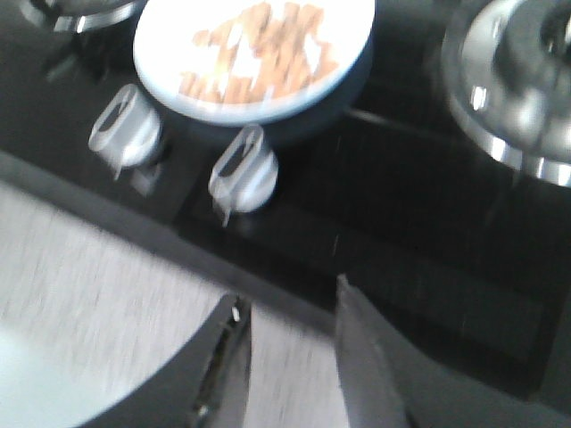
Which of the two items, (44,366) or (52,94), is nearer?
(44,366)

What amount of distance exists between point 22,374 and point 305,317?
0.590ft

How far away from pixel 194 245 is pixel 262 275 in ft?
0.173

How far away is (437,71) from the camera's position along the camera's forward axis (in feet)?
1.041

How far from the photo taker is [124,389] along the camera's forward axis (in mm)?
261

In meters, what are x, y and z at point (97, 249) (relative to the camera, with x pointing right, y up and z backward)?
(-0.127, -0.031, -0.304)

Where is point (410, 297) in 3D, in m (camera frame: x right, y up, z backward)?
(0.073, -0.054, -0.252)

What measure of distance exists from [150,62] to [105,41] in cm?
7.7

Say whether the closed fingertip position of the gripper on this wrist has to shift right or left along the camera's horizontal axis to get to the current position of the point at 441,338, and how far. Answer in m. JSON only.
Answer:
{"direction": "right", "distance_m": 0.083}

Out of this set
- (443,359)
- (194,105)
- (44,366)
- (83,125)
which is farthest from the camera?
(83,125)

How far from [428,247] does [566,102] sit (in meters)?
0.118

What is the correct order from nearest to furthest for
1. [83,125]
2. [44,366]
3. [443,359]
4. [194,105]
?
[443,359] → [44,366] → [194,105] → [83,125]

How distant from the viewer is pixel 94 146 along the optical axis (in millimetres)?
292

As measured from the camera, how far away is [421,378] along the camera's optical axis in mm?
73

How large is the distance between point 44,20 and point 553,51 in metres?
0.415

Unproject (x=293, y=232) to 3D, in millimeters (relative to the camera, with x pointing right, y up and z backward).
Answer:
(7, -18, -282)

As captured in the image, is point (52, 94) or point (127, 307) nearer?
point (127, 307)

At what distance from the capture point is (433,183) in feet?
0.920

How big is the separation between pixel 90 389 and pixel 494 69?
0.331 m

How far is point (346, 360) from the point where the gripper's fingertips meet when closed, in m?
0.021

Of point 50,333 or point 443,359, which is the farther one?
point 50,333

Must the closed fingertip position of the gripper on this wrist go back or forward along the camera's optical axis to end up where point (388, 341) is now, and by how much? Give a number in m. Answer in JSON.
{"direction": "back", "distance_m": 0.032}

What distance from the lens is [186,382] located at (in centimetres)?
7.4

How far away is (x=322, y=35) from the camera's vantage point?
1.119 feet

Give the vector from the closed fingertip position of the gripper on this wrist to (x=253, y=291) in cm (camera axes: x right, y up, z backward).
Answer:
(-2.1, -2.2, -15.4)

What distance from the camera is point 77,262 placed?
0.992 ft

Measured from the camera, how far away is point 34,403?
0.265 metres
